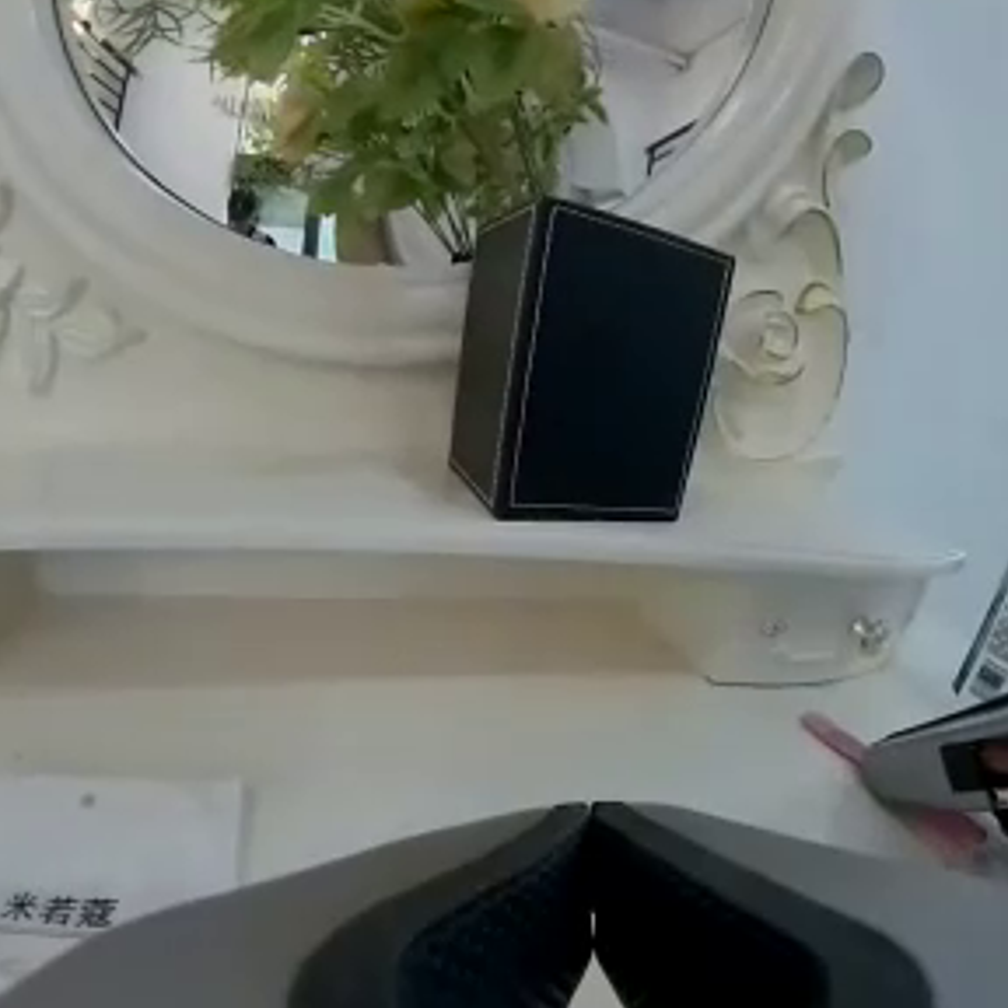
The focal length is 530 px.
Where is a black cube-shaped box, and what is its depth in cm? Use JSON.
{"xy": [593, 365], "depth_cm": 19.0}
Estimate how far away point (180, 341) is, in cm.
21.8
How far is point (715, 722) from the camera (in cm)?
25.2
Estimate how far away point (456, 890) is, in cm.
7.2
